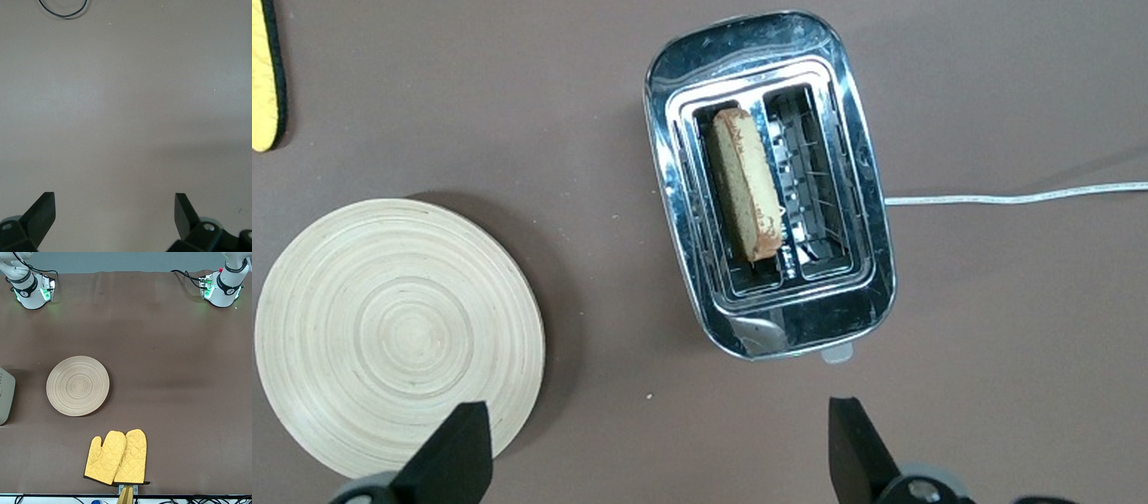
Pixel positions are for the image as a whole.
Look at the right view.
Which way should the end effector shift to line up with the toast at pixel (x=747, y=204), left or right?
A: right
B: left
A
Does the toaster at pixel (x=797, y=327) lie on the left-hand or right-hand side of the gripper?
A: right
B: left
A
How far does the TCP still need to travel forward to reach the level of the toast at pixel (x=747, y=204)?
A: 44.1 centimeters
B: 11.9 centimeters
C: 84.8 centimeters
D: 22.9 centimeters
D
